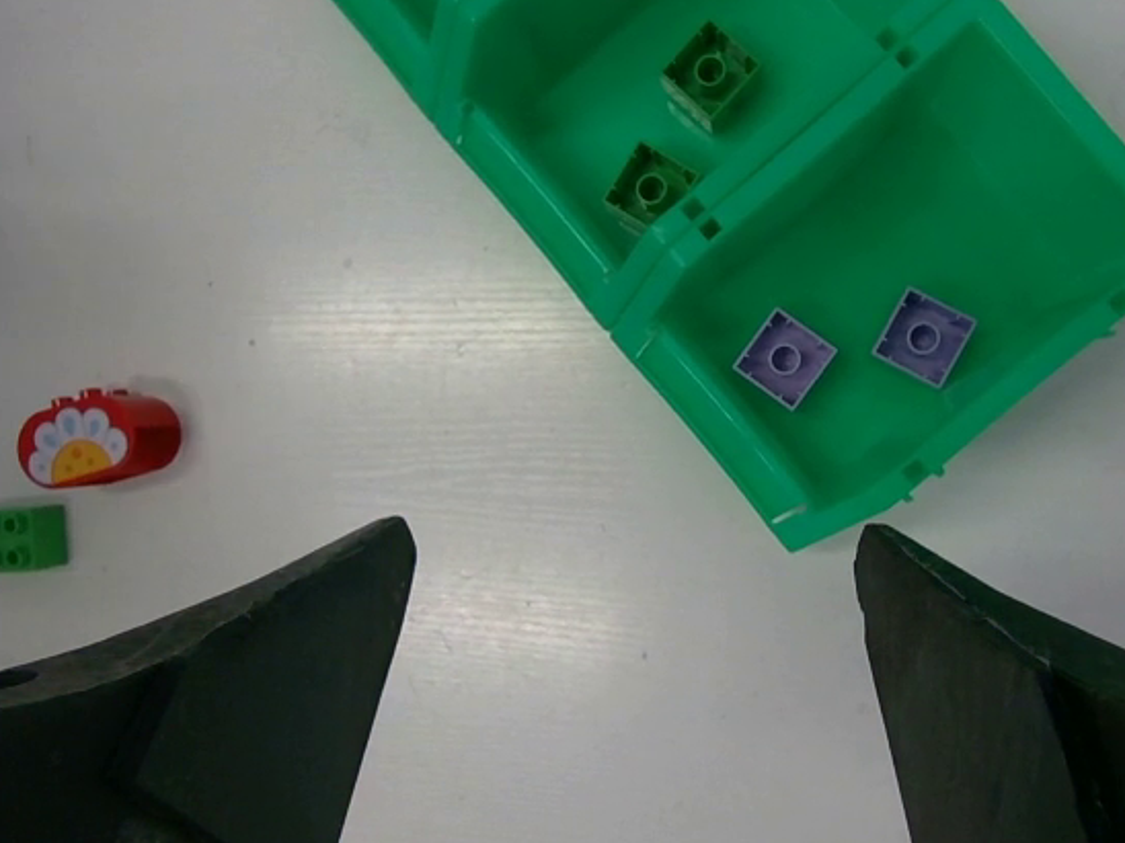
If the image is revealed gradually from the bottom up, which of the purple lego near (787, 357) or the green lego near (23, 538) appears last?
the purple lego

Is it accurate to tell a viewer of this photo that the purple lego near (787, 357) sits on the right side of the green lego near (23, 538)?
yes

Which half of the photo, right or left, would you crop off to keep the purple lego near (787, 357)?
left

